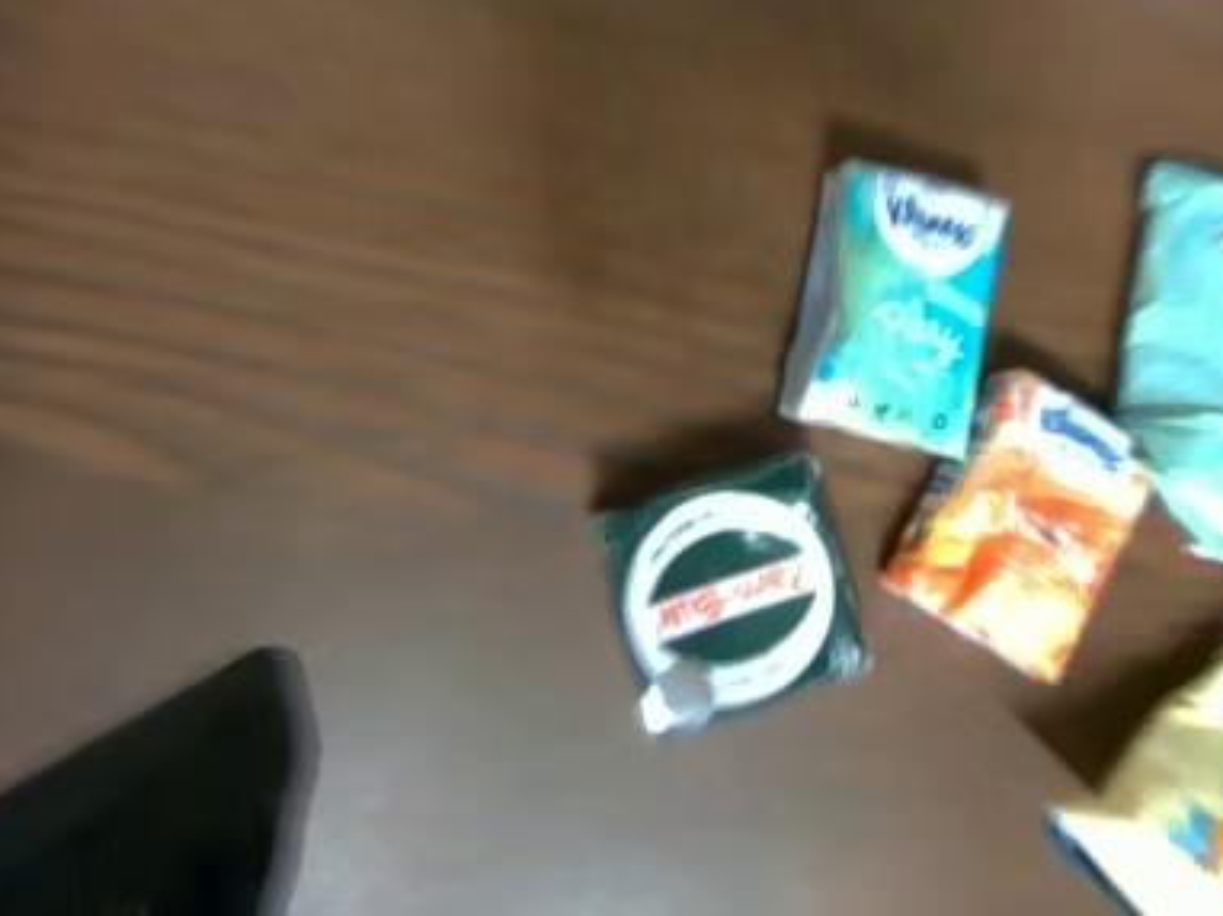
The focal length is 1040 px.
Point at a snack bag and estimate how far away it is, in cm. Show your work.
Location: (1026, 517)
Endpoints: (968, 635), (1086, 408)
Size in the image = √((1086 − 968)² + (635 − 408)²) = 256 px
Real size ≈ 7.3 cm
Depth = focal length × real size ÷ size in the image = 1040 × 7.3 ÷ 256 = 29.7 cm
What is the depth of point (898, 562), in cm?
29.8
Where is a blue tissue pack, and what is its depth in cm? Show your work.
Location: (904, 254)
Endpoints: (868, 436), (925, 177)
Size in the image = √((925 − 868)² + (436 − 177)²) = 265 px
Real size ≈ 7.4 cm
Depth = focal length × real size ÷ size in the image = 1040 × 7.4 ÷ 265 = 29.0 cm
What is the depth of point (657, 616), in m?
0.274
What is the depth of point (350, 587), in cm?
28.2
